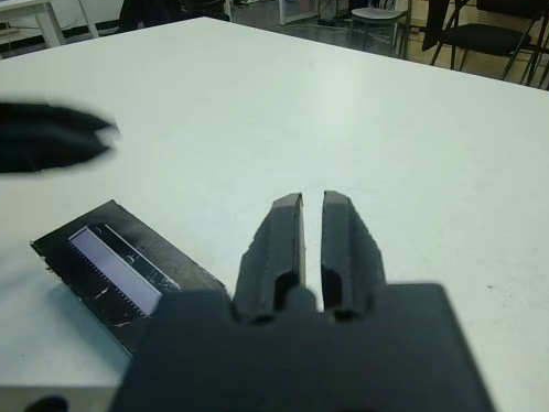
Estimate the camera's range to the spot at pixel (427, 39). Give it in centimetres. Tell me briefly.
Answer: Roughly 207.0 centimeters.
Estimate the distance from the camera to the spot at pixel (76, 214). Give it in centimetres. Tell me briefly.
Answer: Close to 29.5 centimeters.
What's the depth to the lid at (124, 267)? Give it in centimetres. Tell me briefly.
Answer: Maybe 20.8 centimeters.
